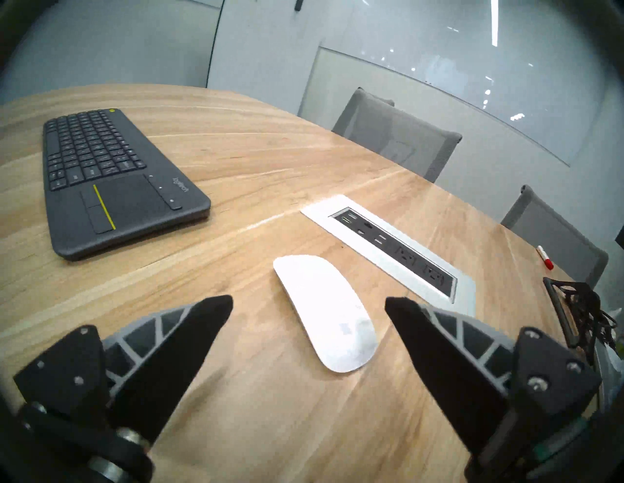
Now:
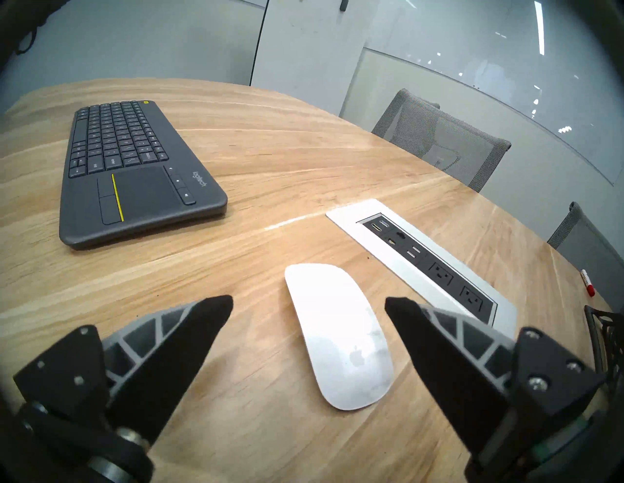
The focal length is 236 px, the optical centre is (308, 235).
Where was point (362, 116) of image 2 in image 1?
[320, 114]
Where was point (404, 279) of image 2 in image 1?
[375, 263]
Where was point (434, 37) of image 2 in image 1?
[387, 34]
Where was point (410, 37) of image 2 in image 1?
[364, 36]
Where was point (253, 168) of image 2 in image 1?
[226, 171]
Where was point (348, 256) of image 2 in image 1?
[325, 247]
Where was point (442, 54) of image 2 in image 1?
[395, 50]
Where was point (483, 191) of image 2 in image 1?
[438, 181]
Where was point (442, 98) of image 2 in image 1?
[396, 94]
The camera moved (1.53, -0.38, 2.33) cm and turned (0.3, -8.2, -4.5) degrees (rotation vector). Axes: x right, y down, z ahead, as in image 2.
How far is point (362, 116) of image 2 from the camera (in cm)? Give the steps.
Match in image 1: (320, 114)
Lens distortion: small
Without the rotation = (320, 114) rotated by (-0.3, 8.2, 4.5) degrees = (364, 116)
Disparity in x = 364 − 362 = 2 px, too small to triangulate
Estimated depth ≈ 269.8 cm
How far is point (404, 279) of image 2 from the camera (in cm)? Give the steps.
Match in image 1: (375, 263)
Lens distortion: small
Without the rotation = (375, 263) rotated by (-0.3, 8.2, 4.5) degrees = (411, 273)
Disparity in x = 411 − 404 = 7 px, too small to triangulate
Estimated depth ≈ 23.7 cm
